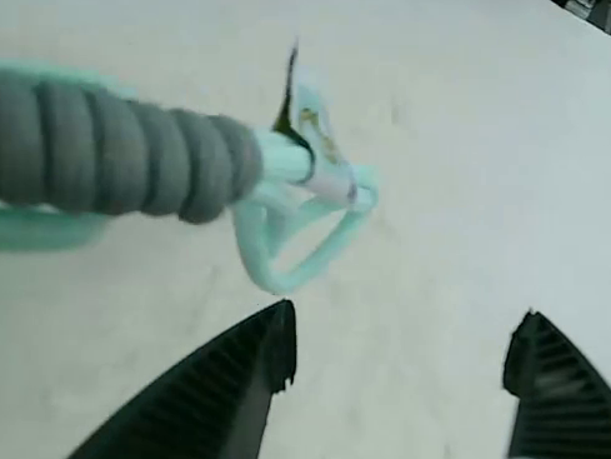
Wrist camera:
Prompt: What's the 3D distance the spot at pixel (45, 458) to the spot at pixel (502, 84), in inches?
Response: 14.0

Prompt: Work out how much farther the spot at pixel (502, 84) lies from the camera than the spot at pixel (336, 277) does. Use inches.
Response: 3.4

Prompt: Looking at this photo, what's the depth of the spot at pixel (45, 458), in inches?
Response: 9.8

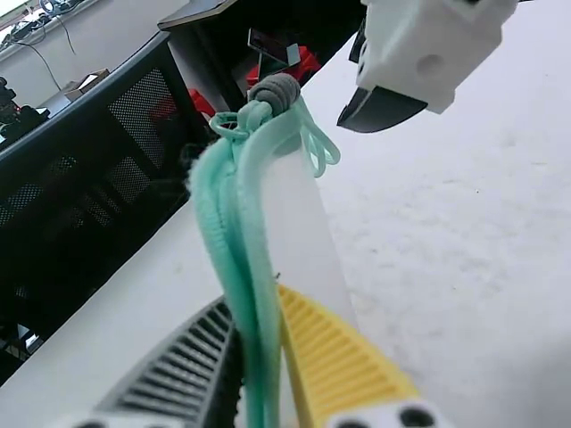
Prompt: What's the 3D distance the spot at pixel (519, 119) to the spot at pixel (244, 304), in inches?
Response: 15.5

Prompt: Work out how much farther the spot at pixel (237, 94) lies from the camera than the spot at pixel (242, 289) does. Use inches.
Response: 78.8

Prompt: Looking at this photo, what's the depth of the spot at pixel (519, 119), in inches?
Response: 15.8

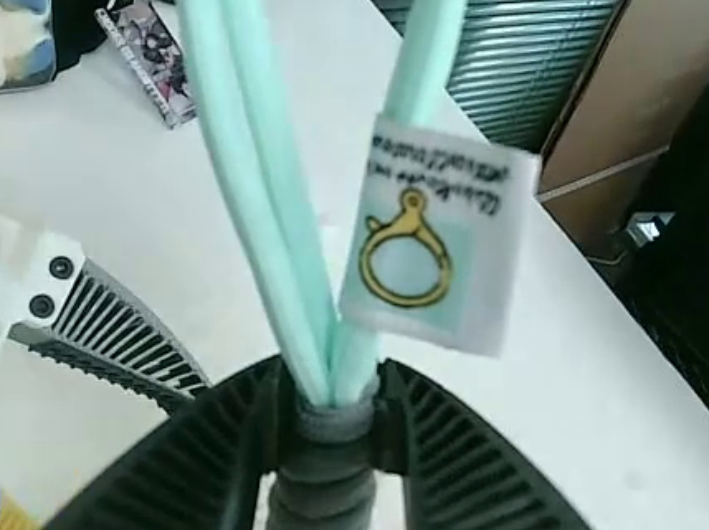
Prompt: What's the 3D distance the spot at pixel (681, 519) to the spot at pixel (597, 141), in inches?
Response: 41.0

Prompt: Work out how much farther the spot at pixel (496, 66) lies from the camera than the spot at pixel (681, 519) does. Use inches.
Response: 30.8

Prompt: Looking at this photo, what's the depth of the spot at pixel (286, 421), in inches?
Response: 5.0

